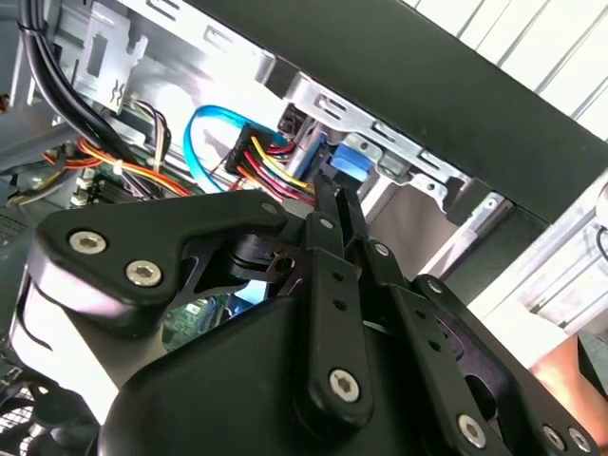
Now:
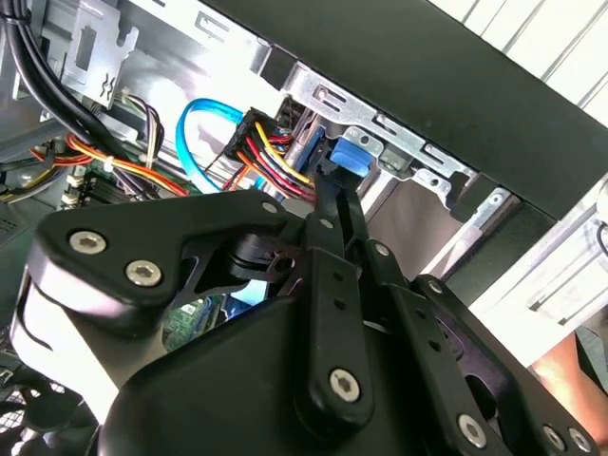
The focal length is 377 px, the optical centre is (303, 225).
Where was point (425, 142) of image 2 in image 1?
[421, 148]
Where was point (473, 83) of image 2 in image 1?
[467, 93]
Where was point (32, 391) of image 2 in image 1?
[40, 388]
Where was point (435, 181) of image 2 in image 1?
[432, 186]
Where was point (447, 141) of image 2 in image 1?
[443, 148]
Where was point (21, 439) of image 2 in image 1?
[29, 434]
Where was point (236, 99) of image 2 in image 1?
[240, 107]
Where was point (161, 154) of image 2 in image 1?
[168, 157]
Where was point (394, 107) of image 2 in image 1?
[392, 116]
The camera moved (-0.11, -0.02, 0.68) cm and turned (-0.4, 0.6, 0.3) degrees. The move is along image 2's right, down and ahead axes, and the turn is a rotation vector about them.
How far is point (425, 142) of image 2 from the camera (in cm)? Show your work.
Same point in image 1: (421, 148)
Lens distortion: small
Without the rotation = (421, 148) rotated by (0.4, -0.6, -0.3) degrees = (416, 145)
Shift in x = 416 - 425 = -9 px, too small to triangulate
Depth by eye ≈ 14.2 cm
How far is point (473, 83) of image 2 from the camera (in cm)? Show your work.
Same point in image 1: (467, 93)
Lens distortion: small
Without the rotation = (467, 93) rotated by (0.4, -0.6, -0.3) degrees = (462, 90)
Shift in x = 462 - 473 = -11 px
Pixels from centre = 462 - 303 = 159 px
Depth = (focal length * move right - pixels from centre * move ahead) / shift = (377 * (-0.11) - 159 * 0.68) / (-11) = (-41.47 - 108.12) / (-11) = -149.59 / (-11) = 13.6 cm
